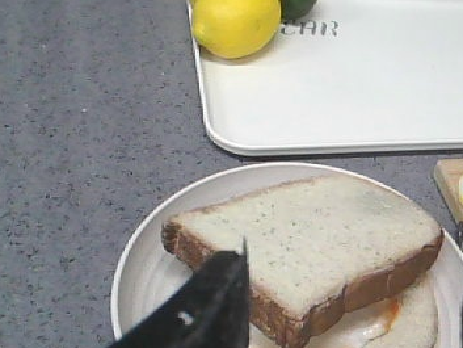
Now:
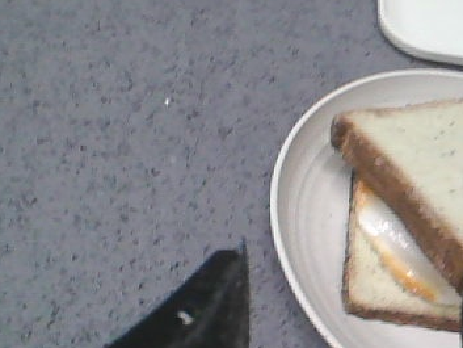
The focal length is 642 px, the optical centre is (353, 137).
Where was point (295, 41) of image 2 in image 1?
[128, 163]
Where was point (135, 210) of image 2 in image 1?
out of view
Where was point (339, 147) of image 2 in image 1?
[172, 250]
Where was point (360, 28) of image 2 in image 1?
[190, 140]
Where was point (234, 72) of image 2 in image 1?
[70, 203]
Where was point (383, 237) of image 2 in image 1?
hidden
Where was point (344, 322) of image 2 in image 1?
out of view
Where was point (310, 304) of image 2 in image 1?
out of view
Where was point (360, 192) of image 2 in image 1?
hidden
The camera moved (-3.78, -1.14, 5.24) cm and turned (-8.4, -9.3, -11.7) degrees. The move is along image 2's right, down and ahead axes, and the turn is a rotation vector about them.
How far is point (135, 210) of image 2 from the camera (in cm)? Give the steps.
Match in image 1: out of view, so can't triangulate
Depth ≈ 30.0 cm
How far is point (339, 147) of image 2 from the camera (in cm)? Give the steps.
Match in image 1: (172, 250)
Lens distortion: small
With the camera's turn undone = (172, 250) rotated by (8.4, 9.3, 11.7) degrees = (273, 126)
Parallax in x = 273 − 339 = -66 px
Pixels from centre = 273 − 353 = -80 px
Depth = (focal length × move right − pixels from centre × move ahead) / parallax = (642 × (-3.78) − (-80) × 5.24) / (-66) = (-2426.76 − (-419.2)) / (-66) = -2007.56 / (-66) = 30.4 cm
